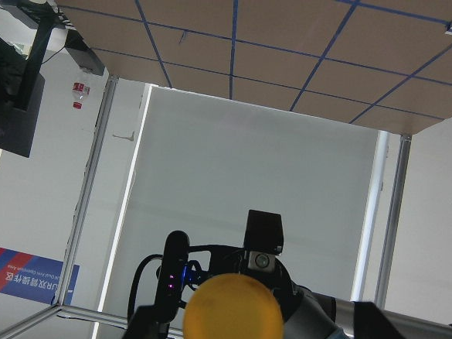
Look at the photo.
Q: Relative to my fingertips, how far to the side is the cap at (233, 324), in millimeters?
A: left: 8 millimeters
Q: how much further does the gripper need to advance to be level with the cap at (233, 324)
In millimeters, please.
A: 59 millimeters
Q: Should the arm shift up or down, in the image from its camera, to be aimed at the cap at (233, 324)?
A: down
